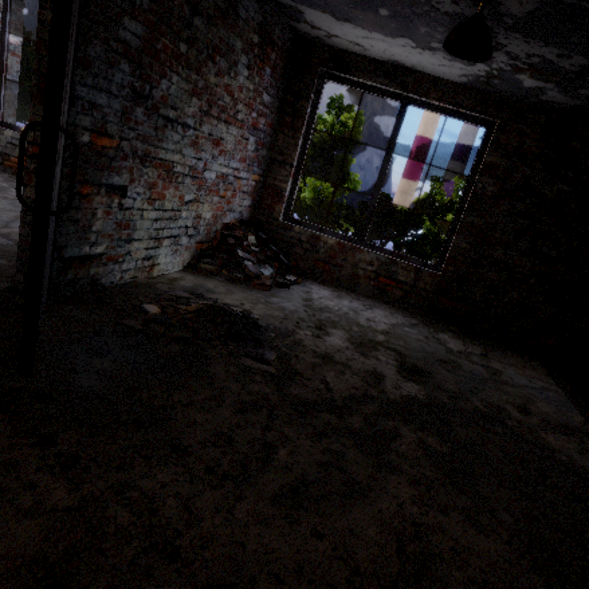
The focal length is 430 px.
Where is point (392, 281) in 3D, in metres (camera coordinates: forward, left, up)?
(6.47, -1.52, 0.19)

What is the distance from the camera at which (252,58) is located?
5.27 metres

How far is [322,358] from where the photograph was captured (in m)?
3.76

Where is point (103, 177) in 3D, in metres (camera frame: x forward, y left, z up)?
(3.64, 1.47, 0.90)

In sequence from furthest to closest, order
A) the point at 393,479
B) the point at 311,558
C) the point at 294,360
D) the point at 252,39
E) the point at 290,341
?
the point at 252,39
the point at 290,341
the point at 294,360
the point at 393,479
the point at 311,558

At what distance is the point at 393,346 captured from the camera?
4.62m

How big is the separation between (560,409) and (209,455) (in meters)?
3.72

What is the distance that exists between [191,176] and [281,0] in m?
2.36

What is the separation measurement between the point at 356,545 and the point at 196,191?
13.6 feet

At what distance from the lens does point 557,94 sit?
493 cm

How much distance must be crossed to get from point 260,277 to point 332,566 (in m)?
4.15

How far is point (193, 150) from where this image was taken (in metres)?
4.72

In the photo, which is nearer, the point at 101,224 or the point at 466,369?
the point at 101,224

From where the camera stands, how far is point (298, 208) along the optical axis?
22.9 metres

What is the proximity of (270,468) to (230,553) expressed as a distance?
56 centimetres

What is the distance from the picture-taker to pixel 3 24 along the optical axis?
7.67 m

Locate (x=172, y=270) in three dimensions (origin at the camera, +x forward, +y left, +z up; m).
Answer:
(5.08, 1.35, 0.25)

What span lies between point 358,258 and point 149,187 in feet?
10.9

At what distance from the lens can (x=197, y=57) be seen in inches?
169

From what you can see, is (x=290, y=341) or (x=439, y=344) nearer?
(x=290, y=341)

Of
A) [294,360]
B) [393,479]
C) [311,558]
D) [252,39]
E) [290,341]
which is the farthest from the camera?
[252,39]

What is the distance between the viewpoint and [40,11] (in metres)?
3.08

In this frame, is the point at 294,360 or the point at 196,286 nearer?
the point at 294,360
